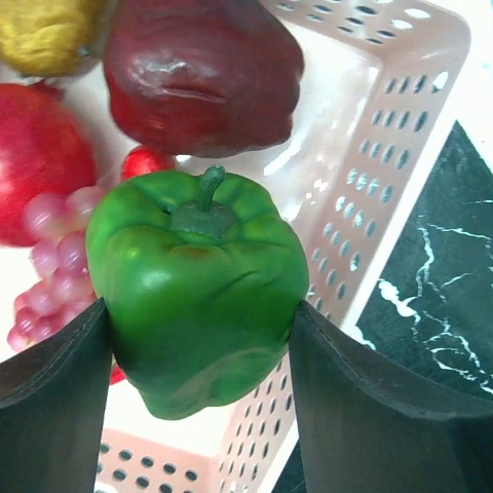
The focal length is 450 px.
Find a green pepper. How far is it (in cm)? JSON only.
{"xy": [196, 259], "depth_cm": 11.7}
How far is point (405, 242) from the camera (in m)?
0.255
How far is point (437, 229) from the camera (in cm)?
25.3
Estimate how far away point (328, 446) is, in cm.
9.7
